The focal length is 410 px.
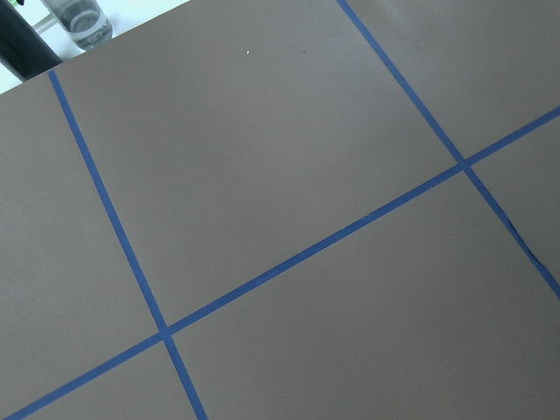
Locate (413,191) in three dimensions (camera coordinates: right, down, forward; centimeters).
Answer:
(15.9, -2.1, 48.5)

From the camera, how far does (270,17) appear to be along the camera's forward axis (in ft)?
1.87

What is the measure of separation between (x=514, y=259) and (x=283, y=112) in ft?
1.06

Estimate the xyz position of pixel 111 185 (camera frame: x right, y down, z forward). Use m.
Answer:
(-0.210, -0.030, 0.511)

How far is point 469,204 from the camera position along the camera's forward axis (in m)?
0.48

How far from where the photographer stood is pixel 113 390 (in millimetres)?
442

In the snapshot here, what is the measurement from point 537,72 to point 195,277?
1.640 feet

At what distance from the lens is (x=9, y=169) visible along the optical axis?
525 mm

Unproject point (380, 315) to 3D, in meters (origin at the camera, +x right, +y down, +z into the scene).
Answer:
(0.110, 0.116, 0.447)

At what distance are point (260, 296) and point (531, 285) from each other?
0.981 feet

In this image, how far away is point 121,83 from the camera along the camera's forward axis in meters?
0.55

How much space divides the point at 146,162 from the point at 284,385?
1.024 ft

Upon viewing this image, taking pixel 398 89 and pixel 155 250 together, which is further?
pixel 398 89

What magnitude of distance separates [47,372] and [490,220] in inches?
20.85

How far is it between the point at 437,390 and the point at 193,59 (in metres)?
0.50

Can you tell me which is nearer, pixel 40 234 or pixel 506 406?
pixel 506 406

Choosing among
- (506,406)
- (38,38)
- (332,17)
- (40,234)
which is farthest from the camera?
(38,38)

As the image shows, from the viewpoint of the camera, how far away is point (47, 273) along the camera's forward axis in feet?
1.59

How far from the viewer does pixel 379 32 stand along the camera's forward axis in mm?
552

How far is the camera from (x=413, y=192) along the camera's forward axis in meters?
0.48

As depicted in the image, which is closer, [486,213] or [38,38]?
[486,213]

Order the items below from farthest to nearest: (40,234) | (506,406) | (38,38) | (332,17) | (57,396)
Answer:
(38,38) → (332,17) → (40,234) → (57,396) → (506,406)

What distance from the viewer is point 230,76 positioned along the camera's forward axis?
54.6 cm
